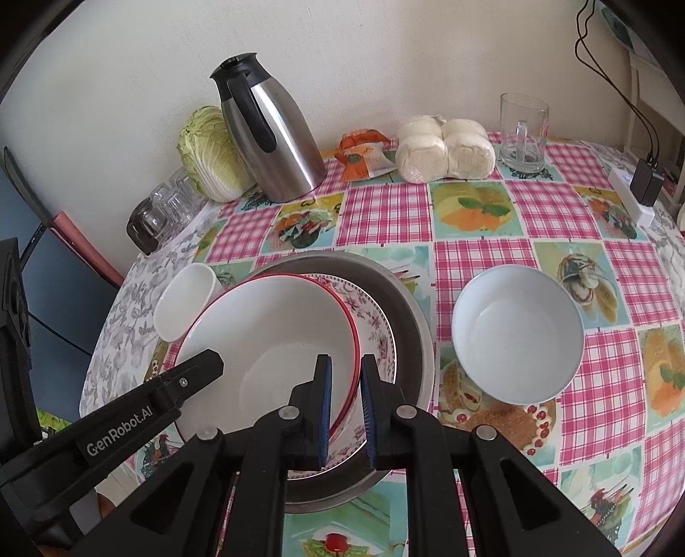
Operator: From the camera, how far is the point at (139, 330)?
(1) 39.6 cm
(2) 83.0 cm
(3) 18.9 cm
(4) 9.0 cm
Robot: 1
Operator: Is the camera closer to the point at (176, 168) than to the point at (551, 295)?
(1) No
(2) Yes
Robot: 1
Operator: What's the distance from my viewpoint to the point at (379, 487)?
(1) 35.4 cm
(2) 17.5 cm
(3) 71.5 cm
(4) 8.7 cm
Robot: 2
